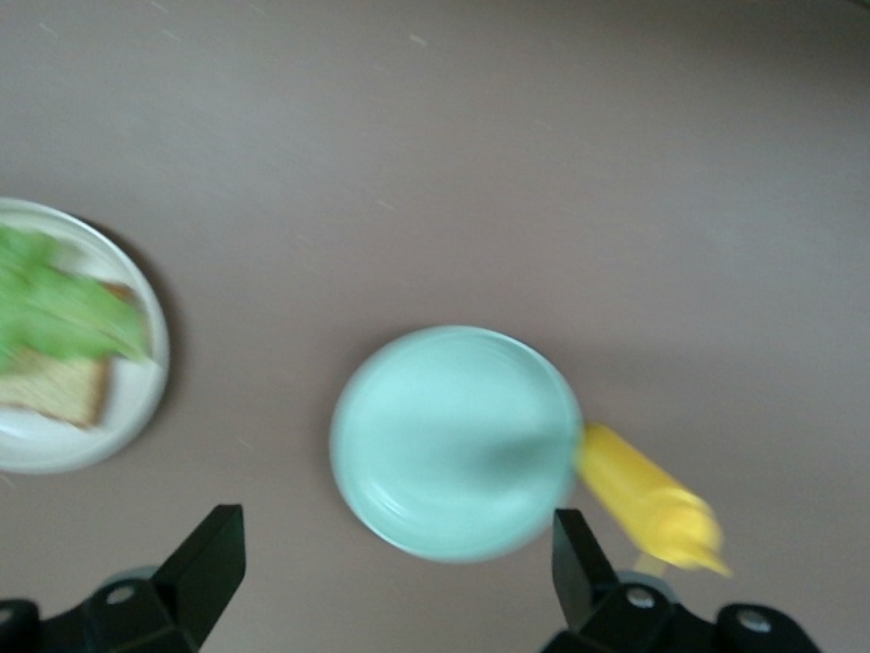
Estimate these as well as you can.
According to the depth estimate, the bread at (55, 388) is 0.397m from the camera.
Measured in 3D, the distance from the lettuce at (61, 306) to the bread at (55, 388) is 0.068m.
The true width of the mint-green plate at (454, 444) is 0.204m.
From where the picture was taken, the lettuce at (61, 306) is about 0.377m away.
